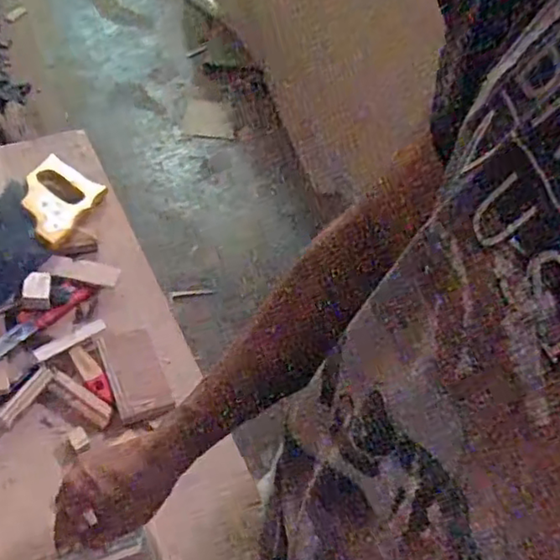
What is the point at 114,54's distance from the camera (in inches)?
87.91

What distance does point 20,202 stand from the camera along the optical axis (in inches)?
27.73

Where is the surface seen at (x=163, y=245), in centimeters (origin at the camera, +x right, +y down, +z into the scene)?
(-34.4, -10.2, 175.8)

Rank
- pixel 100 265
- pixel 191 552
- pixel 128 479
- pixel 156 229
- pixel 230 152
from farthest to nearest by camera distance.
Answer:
pixel 230 152
pixel 156 229
pixel 100 265
pixel 191 552
pixel 128 479

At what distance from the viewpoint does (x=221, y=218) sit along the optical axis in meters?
1.932

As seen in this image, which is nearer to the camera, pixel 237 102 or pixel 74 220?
pixel 74 220

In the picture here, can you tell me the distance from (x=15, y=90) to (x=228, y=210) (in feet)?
2.891

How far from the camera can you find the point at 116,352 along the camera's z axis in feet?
2.147

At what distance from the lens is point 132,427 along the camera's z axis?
60.7cm

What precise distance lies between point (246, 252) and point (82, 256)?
1147mm

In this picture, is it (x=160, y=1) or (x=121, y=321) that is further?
(x=160, y=1)

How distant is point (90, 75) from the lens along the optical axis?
7.278 ft

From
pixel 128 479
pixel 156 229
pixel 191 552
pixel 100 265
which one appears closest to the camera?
pixel 128 479

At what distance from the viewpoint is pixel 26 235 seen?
0.677 metres

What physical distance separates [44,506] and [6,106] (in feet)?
5.993

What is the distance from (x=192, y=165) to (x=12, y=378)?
1.509m

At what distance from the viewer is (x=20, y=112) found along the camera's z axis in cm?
207.9

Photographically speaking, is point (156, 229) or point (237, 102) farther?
point (237, 102)

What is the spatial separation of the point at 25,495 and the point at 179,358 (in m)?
0.215

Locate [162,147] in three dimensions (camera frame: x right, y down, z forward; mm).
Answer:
(-401, -444, 2030)

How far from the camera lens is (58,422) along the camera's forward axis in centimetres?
60.0

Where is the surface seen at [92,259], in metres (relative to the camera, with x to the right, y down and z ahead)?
(-0.225, -0.025, 0.705)

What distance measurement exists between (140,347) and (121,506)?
228 millimetres
